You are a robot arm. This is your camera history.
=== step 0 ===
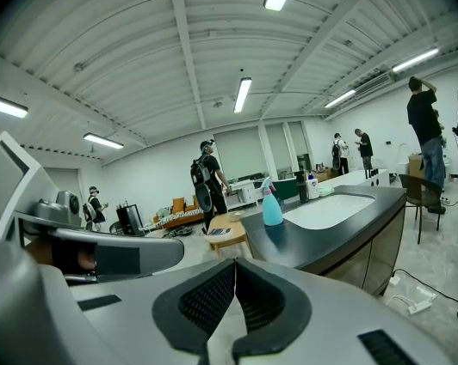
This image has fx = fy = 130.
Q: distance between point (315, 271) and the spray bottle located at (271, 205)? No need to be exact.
About 1 foot apart.

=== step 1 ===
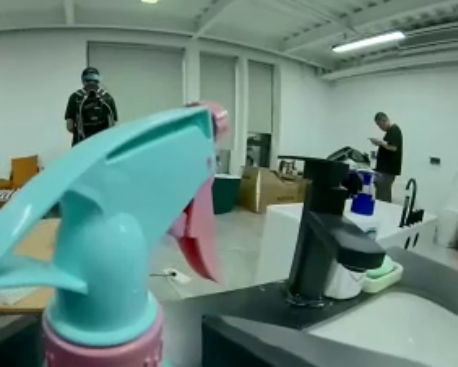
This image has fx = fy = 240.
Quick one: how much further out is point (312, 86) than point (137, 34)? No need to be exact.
Point (312, 86) is 6 feet farther back.

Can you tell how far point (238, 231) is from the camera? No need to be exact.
The depth is 9 feet.

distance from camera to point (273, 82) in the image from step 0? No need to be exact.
Point (273, 82) in the image from step 0 sits about 8 feet away.

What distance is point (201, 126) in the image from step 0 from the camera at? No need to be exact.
About 13 feet.

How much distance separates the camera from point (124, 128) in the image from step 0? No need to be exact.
It's roughly 8 feet from the lens.

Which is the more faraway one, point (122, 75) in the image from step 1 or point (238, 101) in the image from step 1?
Farther: point (238, 101) in the image from step 1

